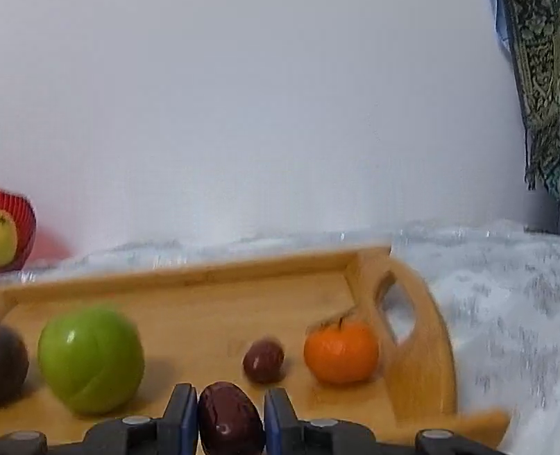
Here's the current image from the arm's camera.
At which pixel can you see a small red date, and how far away, in cm?
=> column 262, row 361, 27 cm
How far into the scene is the green apple at pixel column 91, row 359, counting from the camera, in cm? Round it.
=> 24 cm
50 cm — is the spot at pixel column 440, row 338 closer than that to the camera? True or false?
=> true
How far do you reckon the spot at pixel column 192, row 236 is from the tangerine at pixel column 340, row 354, in cm? Round it.
=> 52 cm
